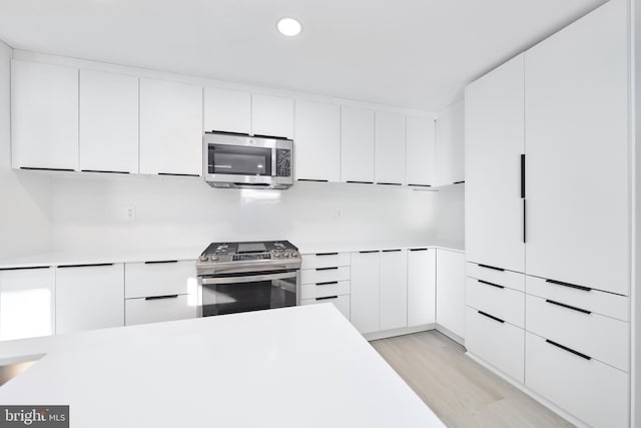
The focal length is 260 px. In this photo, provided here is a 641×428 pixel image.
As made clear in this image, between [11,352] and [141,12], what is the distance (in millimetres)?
1774

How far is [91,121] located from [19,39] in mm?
600

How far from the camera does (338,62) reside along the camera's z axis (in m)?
1.99

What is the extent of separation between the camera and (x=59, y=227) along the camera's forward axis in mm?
2219

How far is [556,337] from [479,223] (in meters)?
0.87

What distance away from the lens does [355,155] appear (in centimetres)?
268

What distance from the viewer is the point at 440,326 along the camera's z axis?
270 cm

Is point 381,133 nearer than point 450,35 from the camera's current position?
No

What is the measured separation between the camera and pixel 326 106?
2.57m

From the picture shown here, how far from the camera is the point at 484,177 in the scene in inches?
80.9

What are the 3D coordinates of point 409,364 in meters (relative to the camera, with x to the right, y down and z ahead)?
(0.74, 1.26, 2.15)

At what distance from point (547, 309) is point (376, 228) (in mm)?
1738

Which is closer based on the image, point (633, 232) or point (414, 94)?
point (633, 232)

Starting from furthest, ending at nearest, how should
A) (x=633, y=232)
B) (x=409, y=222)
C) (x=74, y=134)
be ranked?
(x=409, y=222) > (x=74, y=134) > (x=633, y=232)

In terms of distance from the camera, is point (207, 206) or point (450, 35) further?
point (207, 206)

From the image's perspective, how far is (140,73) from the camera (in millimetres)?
2092

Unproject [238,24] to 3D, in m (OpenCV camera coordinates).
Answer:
(-0.51, -1.18, 1.60)

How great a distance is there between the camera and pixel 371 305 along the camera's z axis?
2.49 metres

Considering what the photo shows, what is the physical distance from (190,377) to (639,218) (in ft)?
6.65

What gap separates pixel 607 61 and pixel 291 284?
2.38 meters

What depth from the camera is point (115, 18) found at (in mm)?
1558

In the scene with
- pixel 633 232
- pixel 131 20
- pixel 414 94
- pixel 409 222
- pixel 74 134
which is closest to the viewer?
pixel 633 232

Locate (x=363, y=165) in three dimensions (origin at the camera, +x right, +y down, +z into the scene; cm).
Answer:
(45, -51, 271)
